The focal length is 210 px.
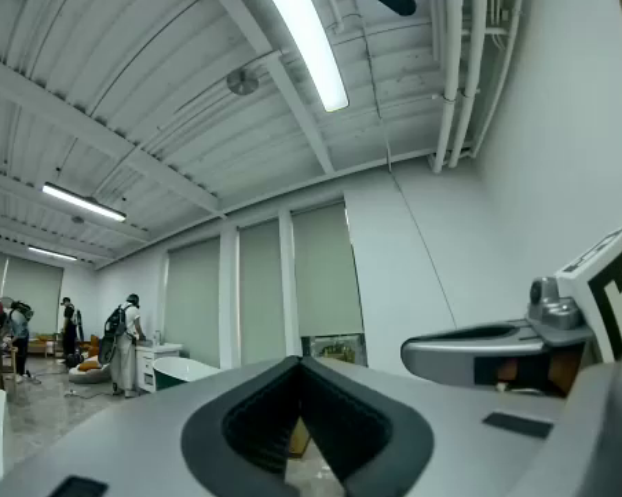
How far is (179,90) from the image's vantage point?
1285mm

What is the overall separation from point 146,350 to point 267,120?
331.2 centimetres

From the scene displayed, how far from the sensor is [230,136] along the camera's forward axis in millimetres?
1888

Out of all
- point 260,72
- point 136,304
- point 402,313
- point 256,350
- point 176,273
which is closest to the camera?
point 260,72

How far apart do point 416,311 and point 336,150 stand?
1.905 metres

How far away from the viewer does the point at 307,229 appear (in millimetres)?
2654

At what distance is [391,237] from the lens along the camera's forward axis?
2.127m

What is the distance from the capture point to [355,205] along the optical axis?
7.761 feet

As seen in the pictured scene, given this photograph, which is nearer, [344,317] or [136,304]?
[344,317]

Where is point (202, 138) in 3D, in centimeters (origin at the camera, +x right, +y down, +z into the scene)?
(-107.8, -114.0, 182.3)

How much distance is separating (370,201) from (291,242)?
108.8 centimetres

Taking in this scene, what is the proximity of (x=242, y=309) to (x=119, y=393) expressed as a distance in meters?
2.409

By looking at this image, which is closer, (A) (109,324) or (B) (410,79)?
(B) (410,79)

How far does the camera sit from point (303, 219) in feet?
8.914

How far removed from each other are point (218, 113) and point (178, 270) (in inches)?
109.50

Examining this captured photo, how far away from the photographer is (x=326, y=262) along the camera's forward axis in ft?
8.008

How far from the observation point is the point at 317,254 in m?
2.513

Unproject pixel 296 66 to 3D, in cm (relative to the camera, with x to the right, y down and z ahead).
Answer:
(-8.4, -140.7, 132.0)

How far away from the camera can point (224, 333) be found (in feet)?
8.052

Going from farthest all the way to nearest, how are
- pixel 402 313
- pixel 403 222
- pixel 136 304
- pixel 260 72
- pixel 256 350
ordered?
1. pixel 136 304
2. pixel 256 350
3. pixel 403 222
4. pixel 402 313
5. pixel 260 72

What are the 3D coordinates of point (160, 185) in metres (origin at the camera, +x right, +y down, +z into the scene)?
(-1.974, -0.866, 2.297)

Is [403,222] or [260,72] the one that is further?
[403,222]

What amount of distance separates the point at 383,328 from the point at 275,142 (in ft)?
7.195
